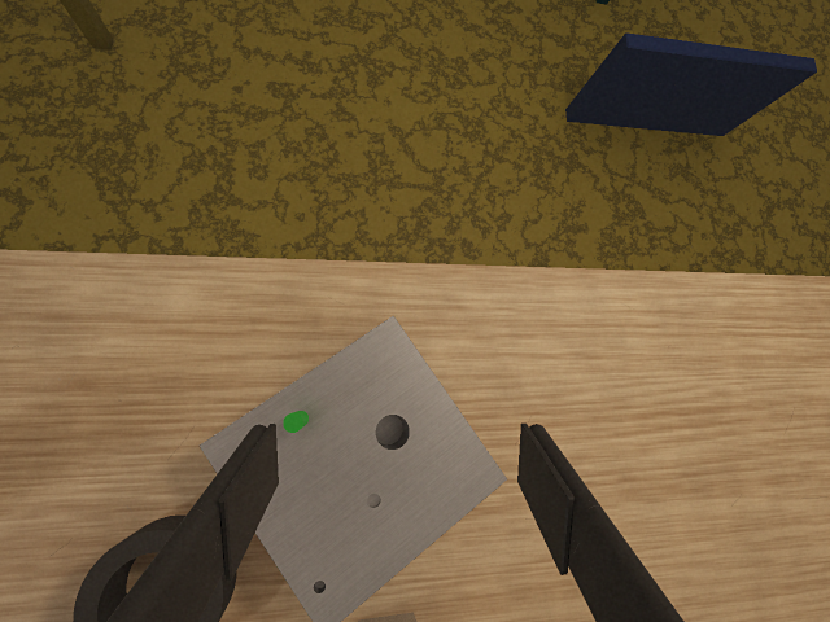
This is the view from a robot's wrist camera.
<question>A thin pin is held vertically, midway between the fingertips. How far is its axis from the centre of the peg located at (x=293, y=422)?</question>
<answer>roughly 5.2 centimeters</answer>
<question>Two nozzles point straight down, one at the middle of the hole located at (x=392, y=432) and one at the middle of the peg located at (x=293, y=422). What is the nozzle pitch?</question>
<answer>roughly 8.4 centimeters</answer>
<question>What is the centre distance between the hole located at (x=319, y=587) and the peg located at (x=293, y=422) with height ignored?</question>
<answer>roughly 13.9 centimeters</answer>
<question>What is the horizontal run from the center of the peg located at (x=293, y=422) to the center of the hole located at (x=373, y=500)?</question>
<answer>roughly 9.7 centimeters</answer>
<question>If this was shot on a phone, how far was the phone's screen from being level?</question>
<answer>roughly 15 deg</answer>
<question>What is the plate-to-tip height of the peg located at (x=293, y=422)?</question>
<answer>roughly 6.2 centimeters</answer>
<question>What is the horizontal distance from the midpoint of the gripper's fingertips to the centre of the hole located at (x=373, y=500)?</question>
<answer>roughly 7.4 centimeters</answer>
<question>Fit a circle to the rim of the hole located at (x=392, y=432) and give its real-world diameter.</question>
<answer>roughly 3.1 centimeters</answer>
